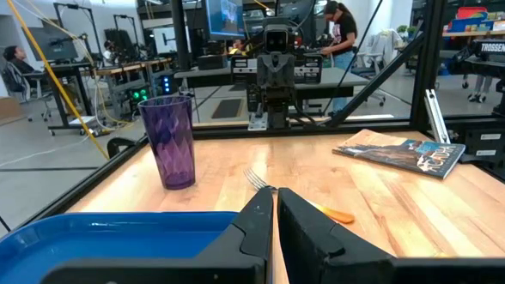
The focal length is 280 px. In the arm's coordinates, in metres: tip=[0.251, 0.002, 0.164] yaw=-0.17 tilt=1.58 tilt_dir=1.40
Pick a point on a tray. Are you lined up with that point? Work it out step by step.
Tray: at (67, 237)
Where the gripper would land if it went straight down: below the image
Error right in the image ≈ -0.293 m
Error up in the image ≈ 0.241 m
Image right, in the arm's axes = (cos(yaw), sin(yaw)) = (cos(-0.17), sin(-0.17)) = (0.986, -0.169)
Image up, in the arm's axes = (-sin(yaw), cos(yaw)) = (0.169, 0.986)
Move = error right * image right + error up * image up = -0.293 * (0.986, -0.169) + 0.241 * (0.169, 0.986) = (-0.248, 0.287) m
New position = tip + move = (0.251, 0.002) + (-0.248, 0.287) = (0.003, 0.289) m
Length of the move = sqrt((-0.248)^2 + 0.287^2) = 0.379 m
Lined up (within 0.02 m)? 0.379 >= 0.02, so no
